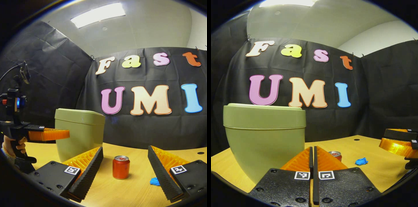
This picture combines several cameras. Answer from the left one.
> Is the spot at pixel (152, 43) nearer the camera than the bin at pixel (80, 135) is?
no
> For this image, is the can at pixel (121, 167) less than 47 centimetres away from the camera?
yes
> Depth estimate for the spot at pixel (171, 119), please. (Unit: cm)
I'd say 58.0 centimetres.
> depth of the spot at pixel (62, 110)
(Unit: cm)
About 36.3 centimetres.
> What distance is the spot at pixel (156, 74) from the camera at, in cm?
Approximately 77.7 centimetres.
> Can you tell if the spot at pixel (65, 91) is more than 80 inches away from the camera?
no
